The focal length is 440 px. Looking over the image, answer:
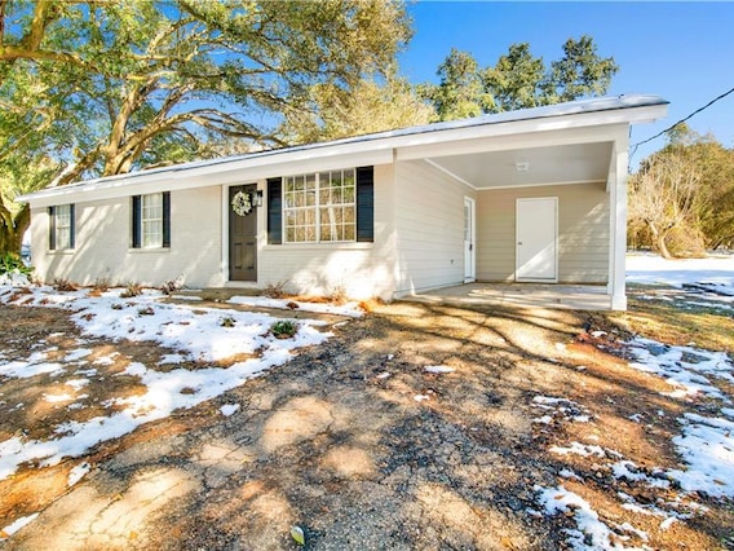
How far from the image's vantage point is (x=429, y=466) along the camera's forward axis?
2.46 m

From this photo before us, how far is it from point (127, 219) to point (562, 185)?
10.6 metres

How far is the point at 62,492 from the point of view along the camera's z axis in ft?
7.48

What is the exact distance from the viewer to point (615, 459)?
2540 millimetres

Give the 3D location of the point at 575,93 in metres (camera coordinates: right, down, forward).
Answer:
(14.09, -12.27, 30.16)

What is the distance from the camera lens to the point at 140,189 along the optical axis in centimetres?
1013

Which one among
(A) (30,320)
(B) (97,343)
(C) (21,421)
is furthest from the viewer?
(A) (30,320)

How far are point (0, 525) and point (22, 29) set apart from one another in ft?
38.6

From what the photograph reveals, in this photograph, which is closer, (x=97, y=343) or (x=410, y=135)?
(x=97, y=343)

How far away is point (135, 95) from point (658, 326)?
51.0 ft

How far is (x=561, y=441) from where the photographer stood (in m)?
2.74

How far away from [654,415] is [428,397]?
5.17ft

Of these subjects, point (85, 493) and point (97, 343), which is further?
point (97, 343)

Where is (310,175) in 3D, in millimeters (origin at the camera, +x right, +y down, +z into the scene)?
(-1052, -1866, 8196)

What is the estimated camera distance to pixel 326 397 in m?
3.48

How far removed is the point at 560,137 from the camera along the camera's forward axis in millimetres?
6061

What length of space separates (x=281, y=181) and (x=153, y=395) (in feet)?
18.9

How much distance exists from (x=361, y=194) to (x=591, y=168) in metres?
4.81

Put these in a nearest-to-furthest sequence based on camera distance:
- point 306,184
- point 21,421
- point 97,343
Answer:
1. point 21,421
2. point 97,343
3. point 306,184

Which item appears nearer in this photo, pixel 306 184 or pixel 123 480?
pixel 123 480

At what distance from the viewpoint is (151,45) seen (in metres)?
11.6

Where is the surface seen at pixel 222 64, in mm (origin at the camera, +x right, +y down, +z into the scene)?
(-4162, -6093, 12623)

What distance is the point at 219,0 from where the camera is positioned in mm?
10318
